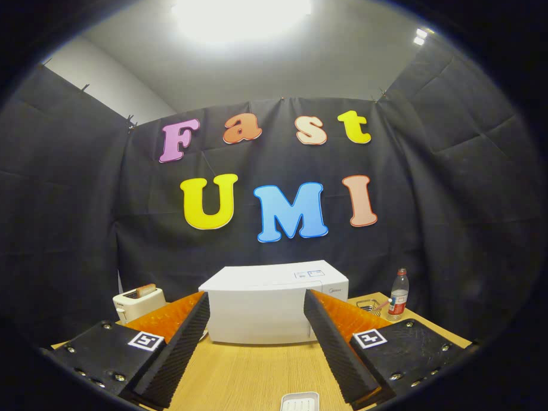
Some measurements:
How far away does the white toaster at [138, 302] sit from the point where this was shot (centimeters)? Number only.
43.1
How far is the white microwave at [270, 307] from where the picture was taken (centimeters)? Number only.
42.6
Give me the depth of point [136, 306]. In centimeters, please. Number only.
41.6
How far away does point [142, 253] sit from the point where this was shot (centimeters)? Number only.
82.8
